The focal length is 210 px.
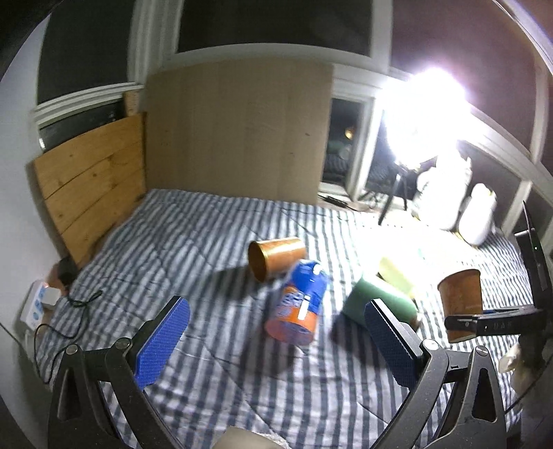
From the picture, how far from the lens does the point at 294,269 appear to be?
0.322 metres

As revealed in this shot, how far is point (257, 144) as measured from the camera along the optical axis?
1.735ft

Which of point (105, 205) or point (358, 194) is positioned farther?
point (358, 194)

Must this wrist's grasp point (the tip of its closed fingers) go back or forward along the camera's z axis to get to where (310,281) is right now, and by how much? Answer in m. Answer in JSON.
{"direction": "forward", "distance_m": 0.166}

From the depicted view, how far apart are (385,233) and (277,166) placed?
33.9 centimetres

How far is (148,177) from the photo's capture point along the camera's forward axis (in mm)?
606

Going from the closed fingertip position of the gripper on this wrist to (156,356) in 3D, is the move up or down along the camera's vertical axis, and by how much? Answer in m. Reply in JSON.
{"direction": "down", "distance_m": 0.018}

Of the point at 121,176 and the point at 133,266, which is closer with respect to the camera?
the point at 133,266

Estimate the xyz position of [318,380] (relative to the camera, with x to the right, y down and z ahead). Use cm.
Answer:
(5.6, 19.4, 23.0)

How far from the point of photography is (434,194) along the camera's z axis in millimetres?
534

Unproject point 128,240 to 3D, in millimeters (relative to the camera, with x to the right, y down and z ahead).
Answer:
(-348, 13, 412)

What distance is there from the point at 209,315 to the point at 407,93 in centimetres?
56.3

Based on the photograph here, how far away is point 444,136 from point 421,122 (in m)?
0.082

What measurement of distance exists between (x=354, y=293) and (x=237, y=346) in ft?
0.599

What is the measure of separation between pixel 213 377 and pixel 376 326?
0.768ft

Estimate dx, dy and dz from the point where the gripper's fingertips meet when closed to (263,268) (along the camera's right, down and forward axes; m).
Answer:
(-0.021, 0.023, 0.227)

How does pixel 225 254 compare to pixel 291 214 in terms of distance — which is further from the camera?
pixel 291 214

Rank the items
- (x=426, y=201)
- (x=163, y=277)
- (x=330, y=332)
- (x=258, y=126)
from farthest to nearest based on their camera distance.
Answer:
(x=426, y=201) → (x=258, y=126) → (x=163, y=277) → (x=330, y=332)

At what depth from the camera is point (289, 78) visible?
439 millimetres

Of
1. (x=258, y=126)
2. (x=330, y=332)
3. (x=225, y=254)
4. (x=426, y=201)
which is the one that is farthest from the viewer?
(x=426, y=201)

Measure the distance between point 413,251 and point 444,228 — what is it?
31.8 centimetres

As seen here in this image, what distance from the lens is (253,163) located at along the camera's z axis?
0.552m

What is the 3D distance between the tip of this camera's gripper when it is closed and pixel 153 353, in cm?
8.2

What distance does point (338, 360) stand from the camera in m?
0.254

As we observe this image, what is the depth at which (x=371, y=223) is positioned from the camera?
540mm

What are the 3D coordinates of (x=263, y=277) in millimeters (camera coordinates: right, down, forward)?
(-21, 73, 357)

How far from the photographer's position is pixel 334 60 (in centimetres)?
41.5
